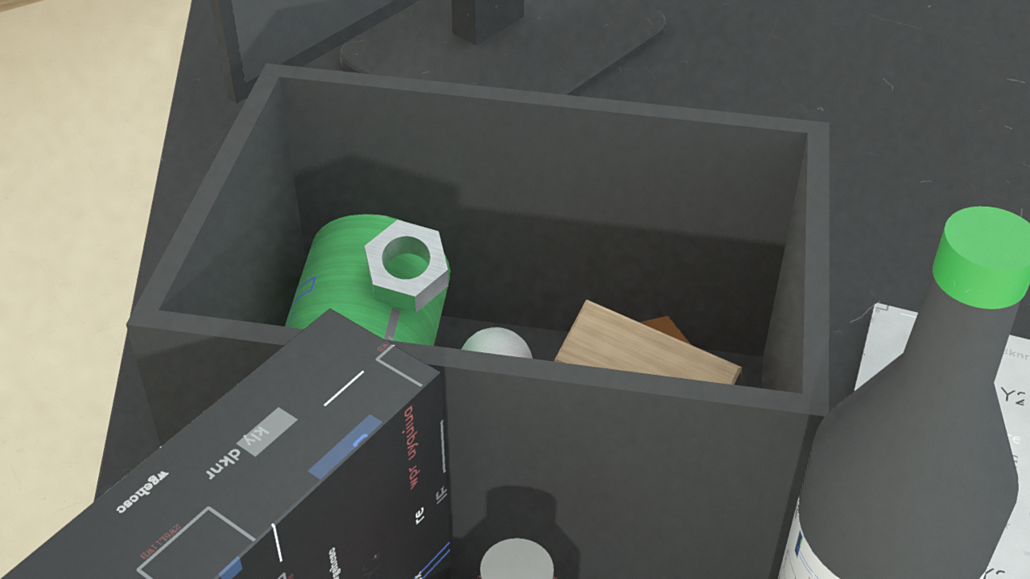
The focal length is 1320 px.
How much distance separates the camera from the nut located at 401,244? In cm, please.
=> 68.3 cm
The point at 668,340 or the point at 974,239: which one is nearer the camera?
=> the point at 974,239
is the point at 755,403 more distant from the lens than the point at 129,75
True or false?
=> false
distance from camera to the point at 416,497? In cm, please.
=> 54.4 cm
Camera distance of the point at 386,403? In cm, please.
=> 50.1 cm
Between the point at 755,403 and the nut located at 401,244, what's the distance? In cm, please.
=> 22.4 cm
